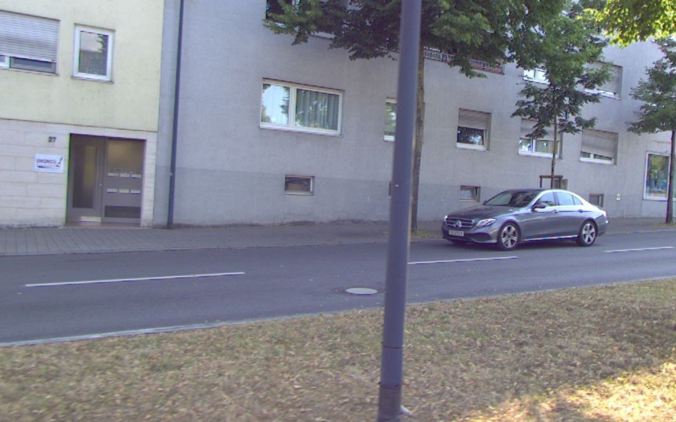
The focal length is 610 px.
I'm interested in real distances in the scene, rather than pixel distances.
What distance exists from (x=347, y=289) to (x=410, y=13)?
5229 mm

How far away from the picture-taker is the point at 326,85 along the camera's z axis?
1818 cm

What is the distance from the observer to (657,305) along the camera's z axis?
6238mm

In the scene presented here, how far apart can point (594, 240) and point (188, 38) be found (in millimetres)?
11823

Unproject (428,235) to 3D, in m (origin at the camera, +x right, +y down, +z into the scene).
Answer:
(2.43, 0.61, 16.23)

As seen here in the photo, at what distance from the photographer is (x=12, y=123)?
1411 cm

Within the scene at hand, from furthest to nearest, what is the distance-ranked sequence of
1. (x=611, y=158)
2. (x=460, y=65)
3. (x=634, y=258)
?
(x=611, y=158) > (x=460, y=65) > (x=634, y=258)

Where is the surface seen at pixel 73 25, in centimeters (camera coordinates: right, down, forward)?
(-622, -423, 1460)

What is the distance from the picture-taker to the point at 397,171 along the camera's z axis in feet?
11.5

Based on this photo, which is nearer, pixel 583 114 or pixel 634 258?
pixel 634 258

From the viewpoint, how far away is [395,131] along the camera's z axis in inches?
138

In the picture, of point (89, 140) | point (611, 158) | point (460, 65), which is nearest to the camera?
point (89, 140)

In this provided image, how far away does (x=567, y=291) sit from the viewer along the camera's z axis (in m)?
7.28

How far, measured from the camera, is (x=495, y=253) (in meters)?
12.4

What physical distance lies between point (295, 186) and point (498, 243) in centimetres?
641

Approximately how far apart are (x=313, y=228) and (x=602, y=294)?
32.5ft

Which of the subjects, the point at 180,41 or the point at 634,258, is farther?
the point at 180,41

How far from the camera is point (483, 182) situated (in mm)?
21802

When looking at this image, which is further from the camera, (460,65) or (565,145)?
(565,145)

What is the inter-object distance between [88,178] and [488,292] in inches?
496

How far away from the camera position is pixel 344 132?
60.8 feet

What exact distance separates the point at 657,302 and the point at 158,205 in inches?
488

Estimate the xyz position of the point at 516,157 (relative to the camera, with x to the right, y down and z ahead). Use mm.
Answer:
(6727, -1917, 22572)
